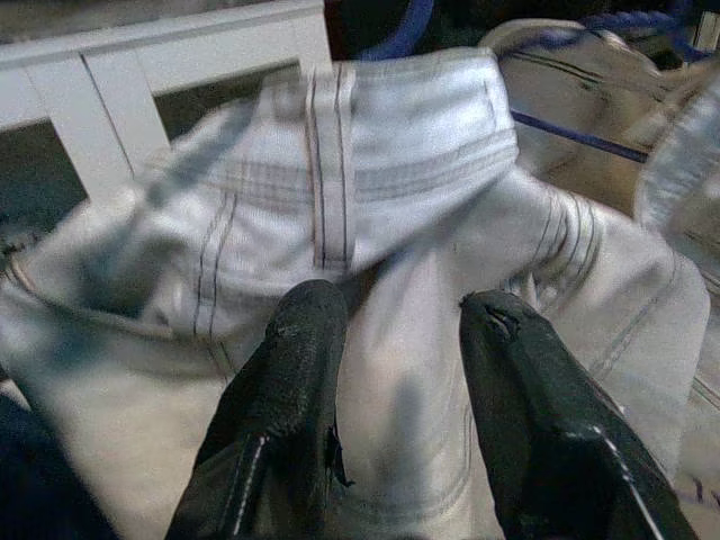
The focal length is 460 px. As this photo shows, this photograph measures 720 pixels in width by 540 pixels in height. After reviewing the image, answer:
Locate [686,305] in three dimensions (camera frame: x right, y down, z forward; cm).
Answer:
(11.6, 1.3, 16.3)

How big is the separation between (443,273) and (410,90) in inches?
2.30

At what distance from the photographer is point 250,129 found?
0.427ft

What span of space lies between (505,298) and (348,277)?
62 mm

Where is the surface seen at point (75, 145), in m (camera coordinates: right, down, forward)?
(-0.356, -0.154, 0.567)

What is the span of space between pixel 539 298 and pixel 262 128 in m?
0.111

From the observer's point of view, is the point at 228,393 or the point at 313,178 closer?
the point at 228,393

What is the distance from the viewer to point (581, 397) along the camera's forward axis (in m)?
0.064

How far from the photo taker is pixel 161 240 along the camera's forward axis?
0.469ft

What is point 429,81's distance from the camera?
0.407 feet

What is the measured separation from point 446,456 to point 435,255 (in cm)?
6.6

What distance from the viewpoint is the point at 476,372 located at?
9.1 cm

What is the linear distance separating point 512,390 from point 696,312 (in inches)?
5.27

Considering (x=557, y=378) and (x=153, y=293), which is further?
(x=153, y=293)

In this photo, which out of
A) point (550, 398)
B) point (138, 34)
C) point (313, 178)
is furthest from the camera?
point (138, 34)

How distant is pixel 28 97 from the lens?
0.519m

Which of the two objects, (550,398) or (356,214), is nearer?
(550,398)

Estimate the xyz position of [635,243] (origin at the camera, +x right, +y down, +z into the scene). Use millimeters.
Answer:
(94, -9, 156)

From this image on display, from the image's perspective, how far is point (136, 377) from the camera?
18.4 cm

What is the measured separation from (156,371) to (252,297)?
0.236ft

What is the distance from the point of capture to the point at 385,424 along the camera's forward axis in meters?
0.145

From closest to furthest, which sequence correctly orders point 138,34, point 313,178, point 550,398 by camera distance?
point 550,398, point 313,178, point 138,34

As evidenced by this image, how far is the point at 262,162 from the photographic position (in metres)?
0.130
